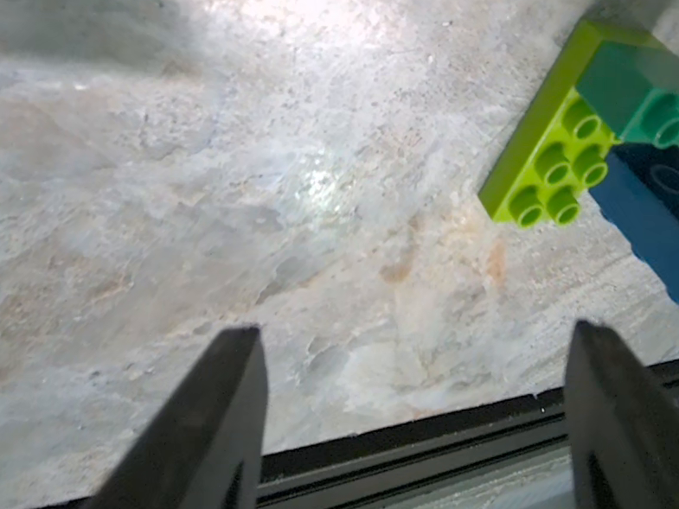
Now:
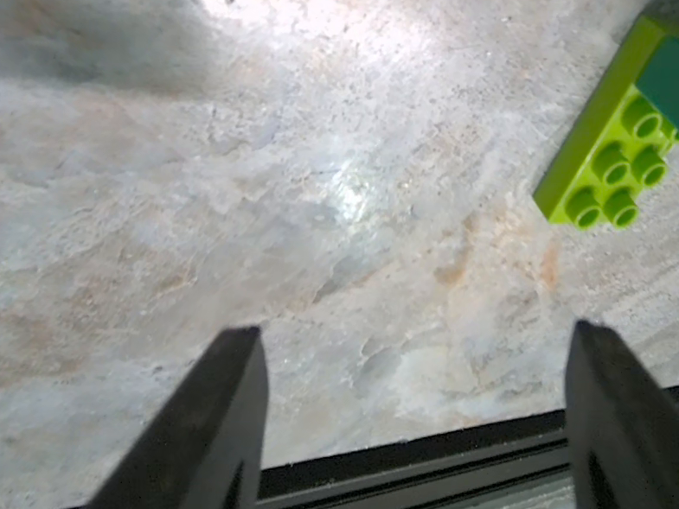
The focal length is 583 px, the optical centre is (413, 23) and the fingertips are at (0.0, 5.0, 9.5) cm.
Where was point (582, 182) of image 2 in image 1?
[525, 182]
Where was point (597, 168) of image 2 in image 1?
[539, 168]
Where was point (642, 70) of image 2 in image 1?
[582, 73]
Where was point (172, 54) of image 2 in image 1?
[99, 59]
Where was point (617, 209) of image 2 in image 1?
[559, 207]
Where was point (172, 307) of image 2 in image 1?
[108, 312]
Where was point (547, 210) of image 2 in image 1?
[492, 209]
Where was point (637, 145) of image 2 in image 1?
[577, 146]
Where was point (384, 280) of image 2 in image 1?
[329, 280]
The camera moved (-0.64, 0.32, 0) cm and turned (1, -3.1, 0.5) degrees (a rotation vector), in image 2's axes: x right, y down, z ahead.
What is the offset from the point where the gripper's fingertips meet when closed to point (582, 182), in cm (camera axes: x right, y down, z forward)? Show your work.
Match in image 1: (525, 182)
Lens distortion: small
Without the rotation = (525, 182) rotated by (-1, 3.1, -0.5) degrees = (560, 194)
Shift in x = 560 − 582 = -22 px
Pixels from centre = 560 − 413 = 147 px
Depth = (focal length × move right − pixels from centre × move ahead) ÷ shift = (583 × (-0.64) − 147 × 0) ÷ (-22) = (-373.12 − 0) ÷ (-22) = -373.12 ÷ (-22) = 17.0 cm
Right of the camera ≈ 4.9 cm
Down from the camera ≈ 4.3 cm
From the fingertips = (right, down, depth) − fingertips = (4.9, 4.3, 17.0) − (0.0, 5.0, 9.5) = (4.9, -0.7, 7.5) cm
Would the fingertips close on that exact spot? no
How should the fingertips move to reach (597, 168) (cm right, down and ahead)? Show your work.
Match in image 1: (539, 168)
Lens distortion: small
Without the rotation = (539, 168) rotated by (-1, 3.1, -0.5) degrees = (574, 180)
Shift in x = 574 − 597 = -23 px
Pixels from centre = 574 − 413 = 161 px
Depth = (focal length × move right − pixels from centre × move ahead) ÷ shift = (583 × (-0.64) − 161 × 0) ÷ (-23) = (-373.12 − 0) ÷ (-23) = -373.12 ÷ (-23) = 16.2 cm
Right of the camera ≈ 5.1 cm
Down from the camera ≈ 3.8 cm
From the fingertips = (right, down, depth) − fingertips = (5.1, 3.8, 16.2) − (0.0, 5.0, 9.5) = (5.1, -1.2, 6.7) cm
Would the fingertips close on that exact spot? no
